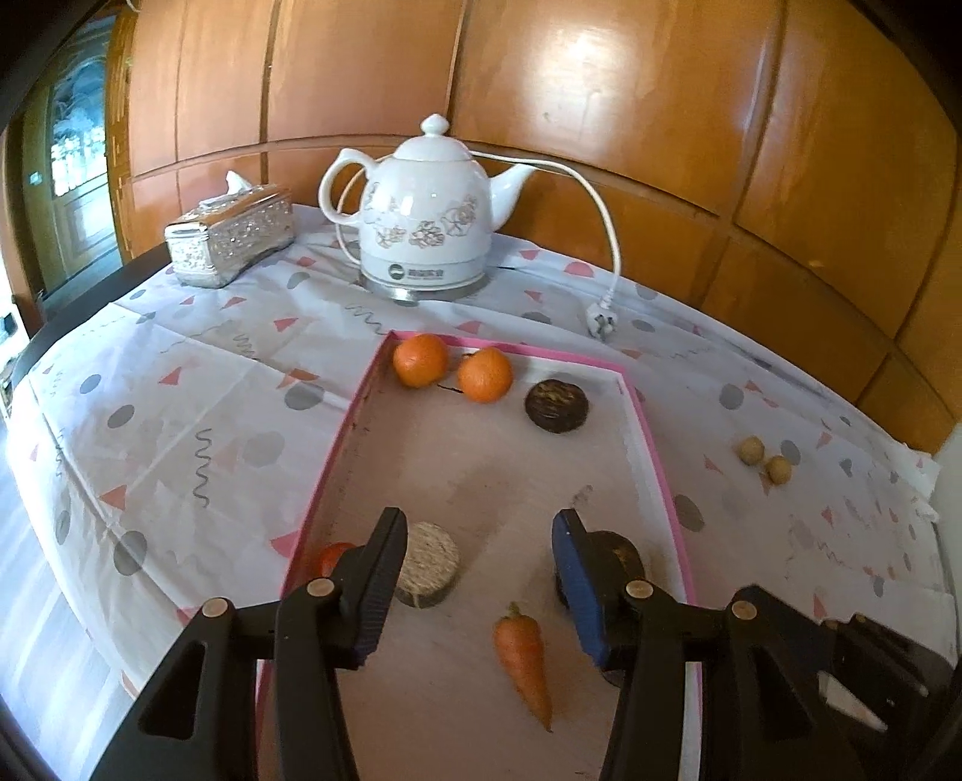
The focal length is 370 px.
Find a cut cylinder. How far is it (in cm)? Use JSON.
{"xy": [428, 563], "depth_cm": 14.9}
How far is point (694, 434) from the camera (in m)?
0.280
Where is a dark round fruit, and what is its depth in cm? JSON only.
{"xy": [557, 405], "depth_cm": 24.1}
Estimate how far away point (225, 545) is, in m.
0.159
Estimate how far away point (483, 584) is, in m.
0.170
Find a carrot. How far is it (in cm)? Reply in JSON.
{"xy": [523, 658], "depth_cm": 13.2}
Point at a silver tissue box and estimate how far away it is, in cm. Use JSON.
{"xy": [231, 235], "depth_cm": 34.7}
